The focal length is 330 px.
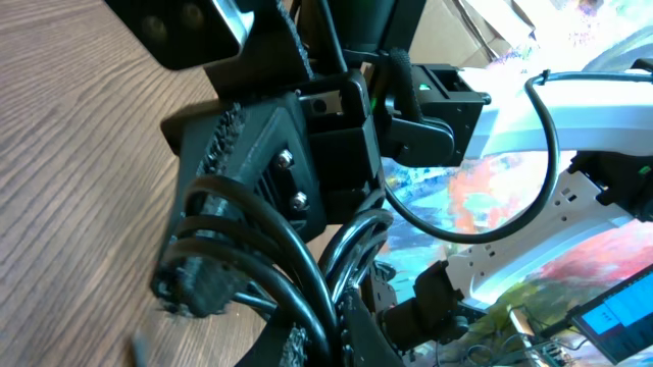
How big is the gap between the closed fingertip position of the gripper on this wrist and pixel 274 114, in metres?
0.07

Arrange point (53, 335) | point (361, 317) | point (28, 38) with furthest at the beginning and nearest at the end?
point (28, 38) → point (53, 335) → point (361, 317)

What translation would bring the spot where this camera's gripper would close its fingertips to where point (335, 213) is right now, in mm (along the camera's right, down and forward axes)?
(5, -19, 68)

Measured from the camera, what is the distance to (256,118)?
0.13 meters

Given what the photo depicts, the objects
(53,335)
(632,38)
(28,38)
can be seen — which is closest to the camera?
(53,335)

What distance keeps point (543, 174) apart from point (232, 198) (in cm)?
115.9

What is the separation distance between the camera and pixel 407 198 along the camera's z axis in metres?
1.08

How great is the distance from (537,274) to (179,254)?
1.59m

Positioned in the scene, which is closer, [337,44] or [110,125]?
[337,44]

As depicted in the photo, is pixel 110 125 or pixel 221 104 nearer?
pixel 221 104

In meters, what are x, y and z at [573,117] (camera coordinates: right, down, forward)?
(0.188, -0.051, 0.250)

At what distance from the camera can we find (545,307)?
1.46m

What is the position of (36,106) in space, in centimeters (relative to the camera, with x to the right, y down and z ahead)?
(-28.8, -7.7, 32.4)

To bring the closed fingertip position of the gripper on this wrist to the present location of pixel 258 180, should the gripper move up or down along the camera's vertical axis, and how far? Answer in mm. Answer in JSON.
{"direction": "up", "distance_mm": 35}

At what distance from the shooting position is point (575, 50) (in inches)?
31.67

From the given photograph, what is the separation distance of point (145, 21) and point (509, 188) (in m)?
1.12

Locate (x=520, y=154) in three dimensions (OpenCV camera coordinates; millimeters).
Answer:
(577, -89, 984)

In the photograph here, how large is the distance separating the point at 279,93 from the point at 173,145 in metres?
0.06

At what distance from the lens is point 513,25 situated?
775 mm

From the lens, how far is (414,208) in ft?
3.64

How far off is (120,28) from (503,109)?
21.71 inches

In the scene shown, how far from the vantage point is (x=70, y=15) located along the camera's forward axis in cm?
43.8

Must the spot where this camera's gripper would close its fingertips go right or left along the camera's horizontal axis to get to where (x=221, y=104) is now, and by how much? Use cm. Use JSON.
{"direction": "left", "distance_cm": 4.6}

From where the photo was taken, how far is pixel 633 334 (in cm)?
107.1

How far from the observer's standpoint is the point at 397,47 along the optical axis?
194 millimetres

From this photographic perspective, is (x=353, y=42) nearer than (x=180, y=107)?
Yes

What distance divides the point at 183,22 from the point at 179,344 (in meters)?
0.27
